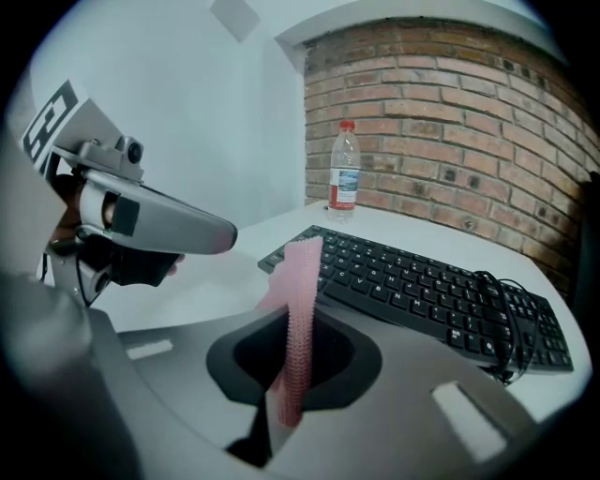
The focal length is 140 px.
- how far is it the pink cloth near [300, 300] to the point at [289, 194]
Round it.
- Estimated: 52 centimetres.
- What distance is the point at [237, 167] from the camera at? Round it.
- About 39 centimetres.
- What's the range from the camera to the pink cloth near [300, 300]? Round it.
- Roughly 8 centimetres from the viewpoint.
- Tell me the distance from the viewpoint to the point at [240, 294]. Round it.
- Around 15 centimetres.
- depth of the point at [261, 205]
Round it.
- I'd say 49 centimetres.
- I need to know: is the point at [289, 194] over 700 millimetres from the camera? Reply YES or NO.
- NO.
